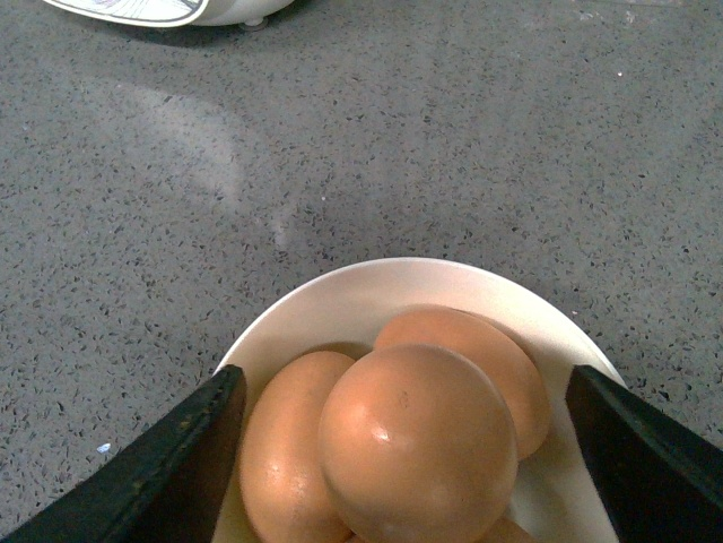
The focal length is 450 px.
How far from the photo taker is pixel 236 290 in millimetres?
188

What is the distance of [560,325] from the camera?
0.124 metres

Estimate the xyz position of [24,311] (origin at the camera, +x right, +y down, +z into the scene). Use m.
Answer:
(-0.142, 0.014, 0.187)

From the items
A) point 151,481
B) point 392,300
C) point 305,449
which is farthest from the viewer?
point 392,300

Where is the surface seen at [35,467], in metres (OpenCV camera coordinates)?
(-0.114, 0.066, 0.155)

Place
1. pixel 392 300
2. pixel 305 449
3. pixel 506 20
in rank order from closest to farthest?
pixel 305 449, pixel 392 300, pixel 506 20

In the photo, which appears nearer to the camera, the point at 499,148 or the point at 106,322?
the point at 106,322

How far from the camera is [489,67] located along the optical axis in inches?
10.11

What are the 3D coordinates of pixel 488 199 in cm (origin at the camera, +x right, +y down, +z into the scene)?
(5.8, -3.6, 20.7)

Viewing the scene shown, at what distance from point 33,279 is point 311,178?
13.1 cm

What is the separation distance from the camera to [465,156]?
222 mm

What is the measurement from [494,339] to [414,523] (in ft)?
0.206

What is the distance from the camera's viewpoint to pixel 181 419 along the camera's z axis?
8.0 cm

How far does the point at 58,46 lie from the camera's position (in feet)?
0.930

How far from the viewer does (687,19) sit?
274 mm

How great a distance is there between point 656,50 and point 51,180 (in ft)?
1.119

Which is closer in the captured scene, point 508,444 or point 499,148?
point 508,444

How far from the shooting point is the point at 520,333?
13.1 cm

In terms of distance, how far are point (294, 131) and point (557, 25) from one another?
0.591ft

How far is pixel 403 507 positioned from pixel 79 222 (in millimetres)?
204

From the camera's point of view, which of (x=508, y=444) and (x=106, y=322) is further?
(x=106, y=322)

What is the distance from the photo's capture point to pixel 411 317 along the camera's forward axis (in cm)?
13.4

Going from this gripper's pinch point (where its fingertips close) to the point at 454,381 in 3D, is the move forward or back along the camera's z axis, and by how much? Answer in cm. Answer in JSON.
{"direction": "back", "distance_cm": 1.9}

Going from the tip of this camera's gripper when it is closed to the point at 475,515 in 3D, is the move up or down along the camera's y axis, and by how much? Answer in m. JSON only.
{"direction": "down", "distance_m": 0.020}

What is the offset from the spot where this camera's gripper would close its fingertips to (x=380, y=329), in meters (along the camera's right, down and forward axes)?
(-0.003, -0.006, 0.039)

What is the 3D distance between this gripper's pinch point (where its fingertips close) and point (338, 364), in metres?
0.034
